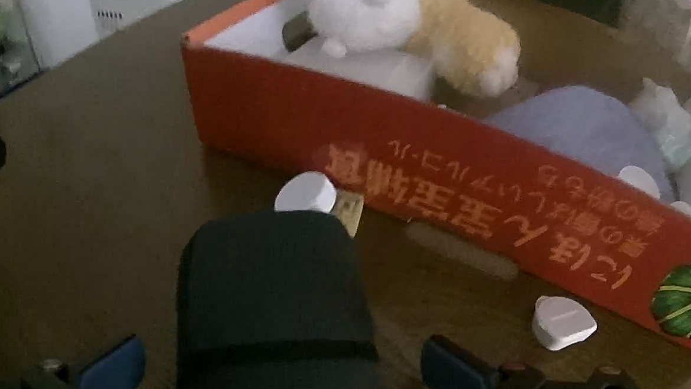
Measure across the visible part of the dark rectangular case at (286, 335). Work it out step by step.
Actual size ≈ 6.2 cm
Opposite edges: (177, 337), (373, 334)
Size in the image = sqrt((373 - 177)^2 + (337 - 334)^2) = 196 px
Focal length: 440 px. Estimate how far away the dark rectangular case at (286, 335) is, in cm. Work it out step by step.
Distance = focal length * actual size / size in the image = 440 * 6.2 / 196 = 13.9 cm
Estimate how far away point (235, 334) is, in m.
0.13
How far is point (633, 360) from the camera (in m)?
0.15
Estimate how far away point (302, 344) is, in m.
0.12
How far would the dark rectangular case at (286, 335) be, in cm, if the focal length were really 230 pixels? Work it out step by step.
Distance = focal length * actual size / size in the image = 230 * 6.2 / 196 = 7.3 cm
